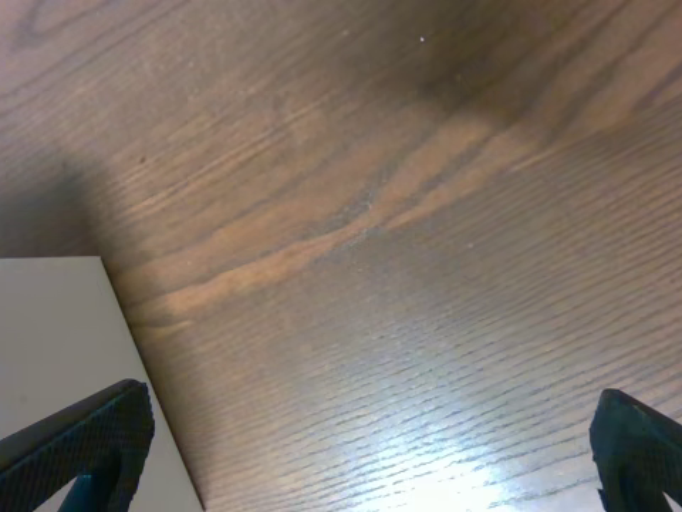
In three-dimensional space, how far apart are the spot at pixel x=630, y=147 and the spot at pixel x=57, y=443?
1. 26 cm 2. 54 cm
1
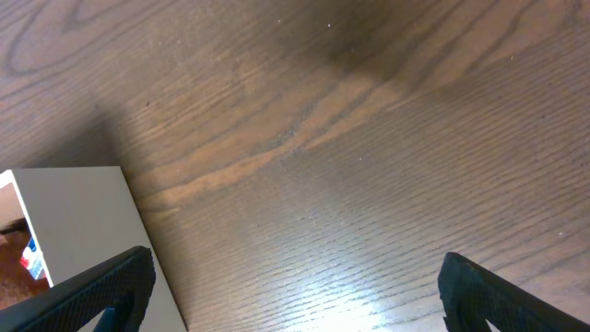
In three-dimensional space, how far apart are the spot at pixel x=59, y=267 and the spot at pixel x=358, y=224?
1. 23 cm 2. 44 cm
1
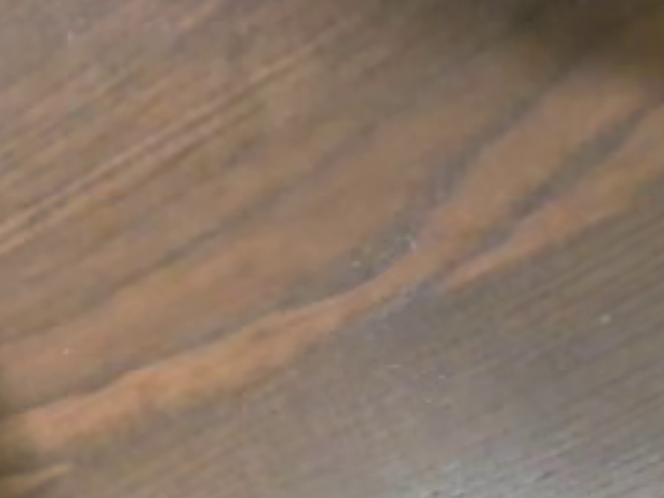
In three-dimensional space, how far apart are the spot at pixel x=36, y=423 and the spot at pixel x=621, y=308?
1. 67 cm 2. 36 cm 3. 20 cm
3
